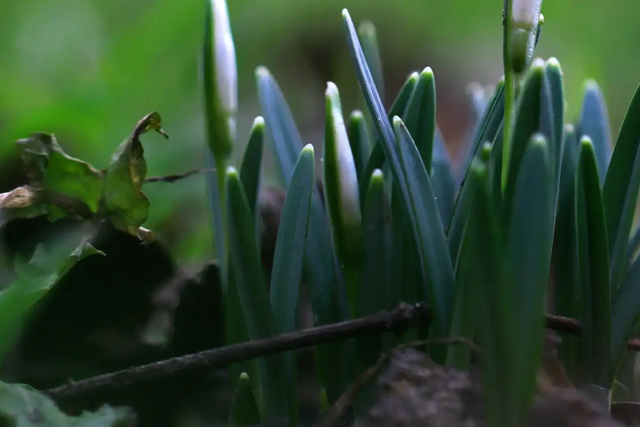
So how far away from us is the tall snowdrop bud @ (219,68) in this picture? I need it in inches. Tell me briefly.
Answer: 6.4 in, roughly.
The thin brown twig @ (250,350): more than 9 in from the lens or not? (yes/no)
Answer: no
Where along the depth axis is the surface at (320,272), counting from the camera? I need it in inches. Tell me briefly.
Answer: It's roughly 6.7 in from the lens.
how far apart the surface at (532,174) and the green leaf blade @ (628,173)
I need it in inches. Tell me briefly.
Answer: I'd say 1.4 in.
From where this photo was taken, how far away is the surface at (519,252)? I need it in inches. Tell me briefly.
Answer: Roughly 5.4 in from the viewpoint.
